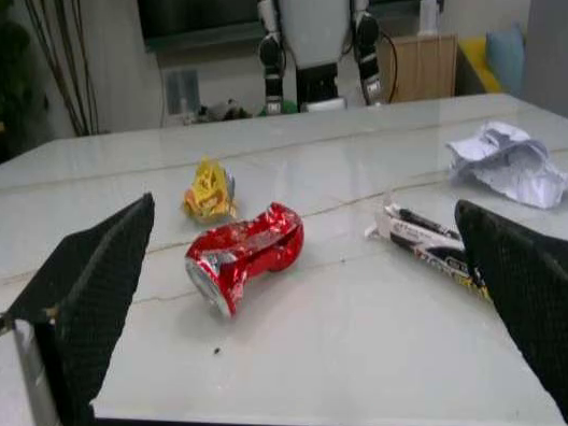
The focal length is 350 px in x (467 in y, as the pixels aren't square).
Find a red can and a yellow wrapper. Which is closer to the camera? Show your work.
Red can: at (244, 253), depth ~ 31.4 cm
Yellow wrapper: at (210, 192), depth ~ 48.9 cm
Comparison: 31.4 < 48.9
Closer: red can
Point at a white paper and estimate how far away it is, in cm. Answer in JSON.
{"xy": [507, 161], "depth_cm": 43.0}
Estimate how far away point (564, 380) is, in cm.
7.9
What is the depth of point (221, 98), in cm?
256.3
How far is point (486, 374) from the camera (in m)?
0.24
